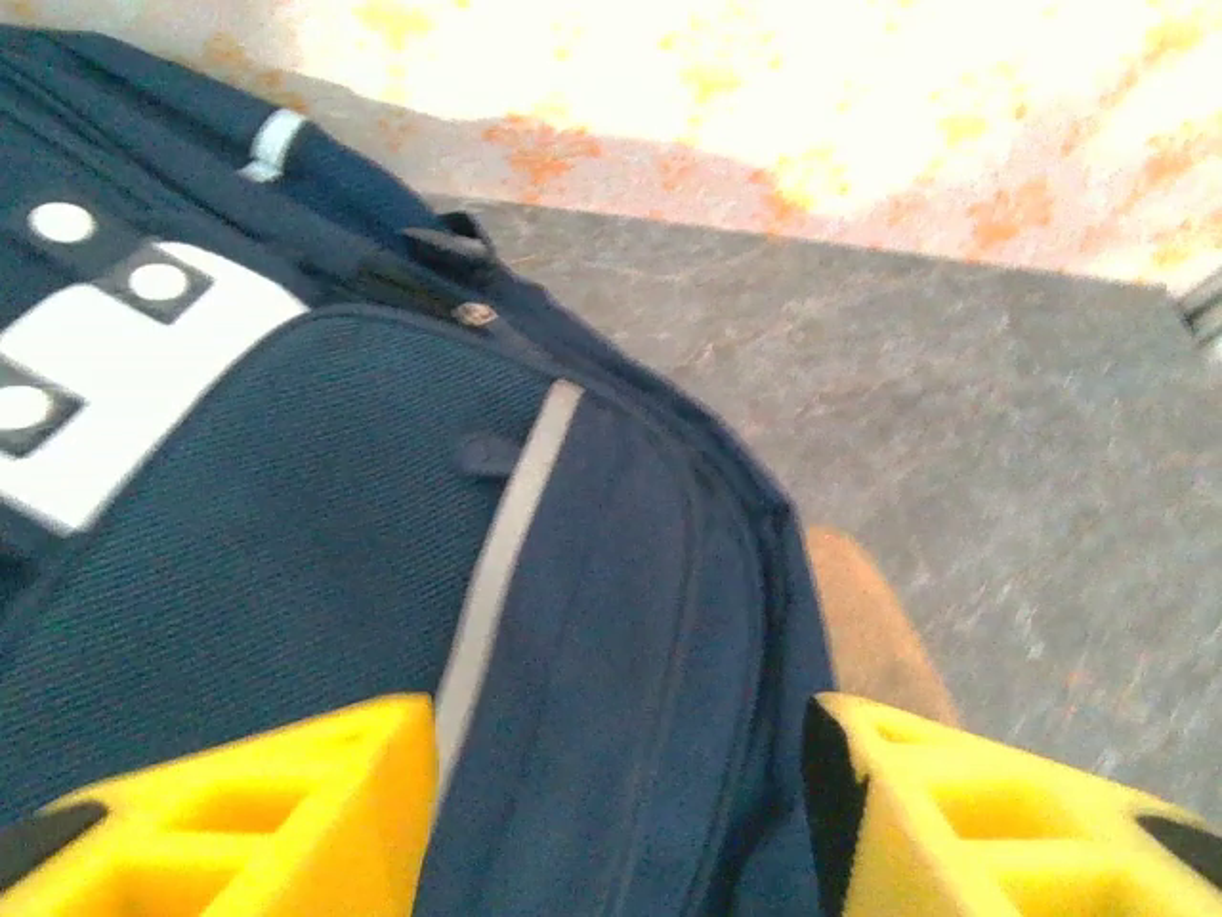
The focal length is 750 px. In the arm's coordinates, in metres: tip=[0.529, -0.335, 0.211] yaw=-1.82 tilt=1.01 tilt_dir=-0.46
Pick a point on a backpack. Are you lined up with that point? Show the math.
Backpack: at (325, 467)
Going straight down, the gripper lands at: (477, 818)
Gap right in the image ≈ -0.053 m
Gap up in the image ≈ 0.096 m
Image right, in the arm's axes = (cos(yaw), sin(yaw)) = (cos(-1.82), sin(-1.82)) = (-0.247, -0.969)
Image up, in the arm's axes = (-sin(yaw), cos(yaw)) = (0.969, -0.247)
Move = gap right * image right + gap up * image up = -0.053 * (-0.247, -0.969) + 0.096 * (0.969, -0.247) = (0.106, 0.028) m
Target = tip + move = (0.529, -0.335) + (0.106, 0.028) = (0.635, -0.307) m
Length of the move = sqrt(0.106^2 + 0.028^2) = 0.110 m
Lined up (within 0.02 m)? 0.110 >= 0.02, so no
